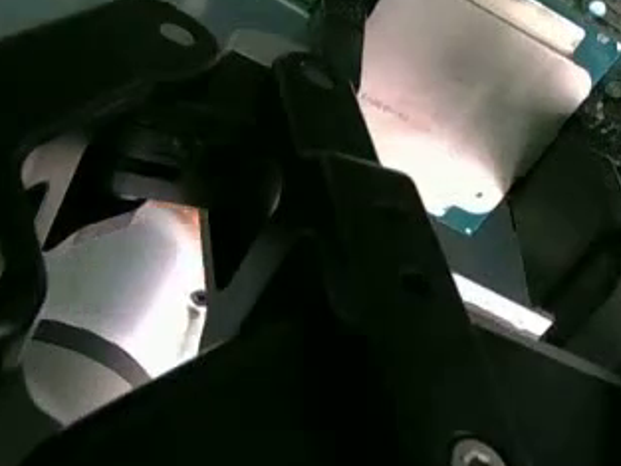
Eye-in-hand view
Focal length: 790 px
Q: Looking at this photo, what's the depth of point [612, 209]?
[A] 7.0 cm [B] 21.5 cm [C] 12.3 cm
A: [C] 12.3 cm
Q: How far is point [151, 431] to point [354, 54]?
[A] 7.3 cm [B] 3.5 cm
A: [A] 7.3 cm
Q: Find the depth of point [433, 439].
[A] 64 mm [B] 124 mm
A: [A] 64 mm
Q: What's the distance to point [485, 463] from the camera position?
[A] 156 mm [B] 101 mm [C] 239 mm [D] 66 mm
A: [D] 66 mm
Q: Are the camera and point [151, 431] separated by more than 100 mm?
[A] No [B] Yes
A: [A] No
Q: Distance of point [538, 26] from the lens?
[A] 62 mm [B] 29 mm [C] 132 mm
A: [C] 132 mm
